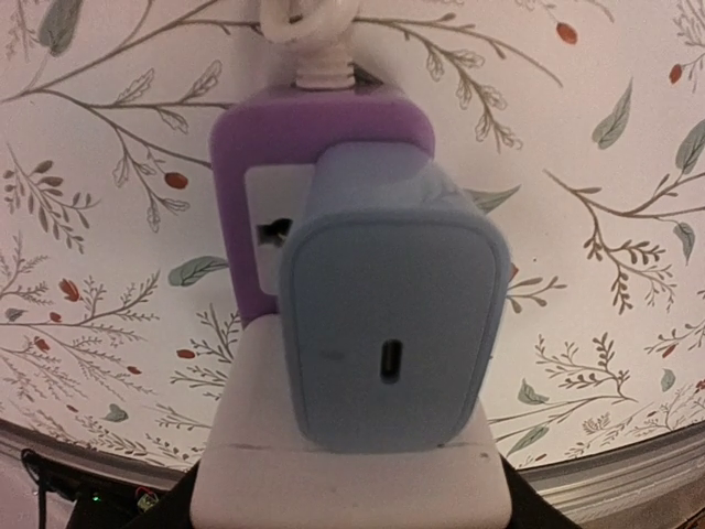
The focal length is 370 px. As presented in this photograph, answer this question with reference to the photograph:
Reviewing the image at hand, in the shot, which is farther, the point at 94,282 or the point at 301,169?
the point at 94,282

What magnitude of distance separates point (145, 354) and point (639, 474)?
41.4 centimetres

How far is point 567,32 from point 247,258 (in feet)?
0.36

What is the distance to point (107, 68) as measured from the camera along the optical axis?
90 mm

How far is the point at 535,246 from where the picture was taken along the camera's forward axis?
12.1cm

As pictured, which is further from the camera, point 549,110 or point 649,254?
point 649,254

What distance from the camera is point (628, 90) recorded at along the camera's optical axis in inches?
3.59

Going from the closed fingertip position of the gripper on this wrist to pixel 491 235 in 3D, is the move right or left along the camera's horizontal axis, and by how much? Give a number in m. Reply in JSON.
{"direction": "right", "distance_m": 0.016}

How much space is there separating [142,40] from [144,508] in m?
0.31

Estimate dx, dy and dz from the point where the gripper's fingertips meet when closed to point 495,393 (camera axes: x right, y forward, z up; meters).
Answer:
(0.069, 0.068, -0.011)

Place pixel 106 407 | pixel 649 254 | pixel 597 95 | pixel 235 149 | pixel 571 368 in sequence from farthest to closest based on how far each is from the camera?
pixel 106 407 > pixel 571 368 > pixel 649 254 > pixel 597 95 > pixel 235 149

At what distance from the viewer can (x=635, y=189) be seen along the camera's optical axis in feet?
0.36

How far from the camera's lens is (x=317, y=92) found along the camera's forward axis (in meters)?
0.08

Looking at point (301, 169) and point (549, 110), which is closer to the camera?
point (301, 169)

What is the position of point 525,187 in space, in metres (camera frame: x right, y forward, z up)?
(0.057, 0.110, 0.023)

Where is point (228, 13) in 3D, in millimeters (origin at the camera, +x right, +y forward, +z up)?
(-33, 85, 67)

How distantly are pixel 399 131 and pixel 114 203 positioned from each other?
0.10m

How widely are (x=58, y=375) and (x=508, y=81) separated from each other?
9.95 inches

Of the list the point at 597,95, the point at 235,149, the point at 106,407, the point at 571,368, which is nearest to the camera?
the point at 235,149

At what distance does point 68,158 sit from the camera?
10.4 cm

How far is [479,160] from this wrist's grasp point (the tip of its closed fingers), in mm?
92

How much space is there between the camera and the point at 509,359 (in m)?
0.15

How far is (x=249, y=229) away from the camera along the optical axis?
78mm

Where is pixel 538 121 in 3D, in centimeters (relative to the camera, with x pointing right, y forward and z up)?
(5.7, 9.9, 4.2)

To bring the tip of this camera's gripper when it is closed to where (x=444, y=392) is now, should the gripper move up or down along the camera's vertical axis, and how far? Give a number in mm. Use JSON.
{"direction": "up", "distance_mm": 33}

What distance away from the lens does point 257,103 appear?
0.07 m

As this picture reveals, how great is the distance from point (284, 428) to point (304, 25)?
92 millimetres
